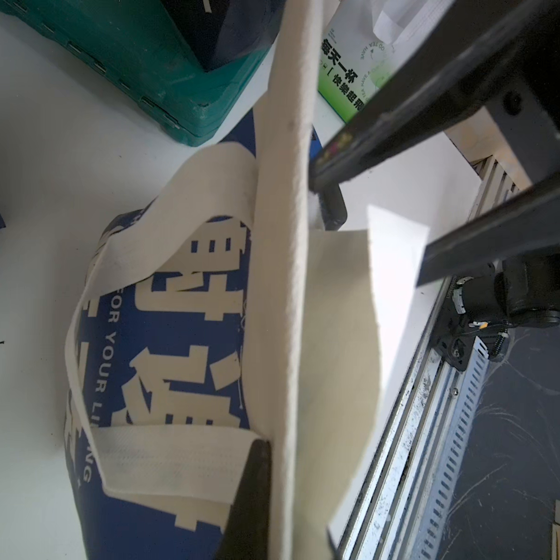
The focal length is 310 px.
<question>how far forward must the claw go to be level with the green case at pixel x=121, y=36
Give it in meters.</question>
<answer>0.278 m in the pointing direction.</answer>
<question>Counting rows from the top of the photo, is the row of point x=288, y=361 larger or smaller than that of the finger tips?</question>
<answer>The row number is smaller for point x=288, y=361.</answer>
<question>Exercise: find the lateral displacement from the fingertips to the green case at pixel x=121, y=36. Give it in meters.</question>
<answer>Roughly 0.139 m to the left for the green case at pixel x=121, y=36.</answer>
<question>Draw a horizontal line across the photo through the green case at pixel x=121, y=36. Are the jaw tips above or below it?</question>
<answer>In the photo, the jaw tips are below the green case at pixel x=121, y=36.</answer>
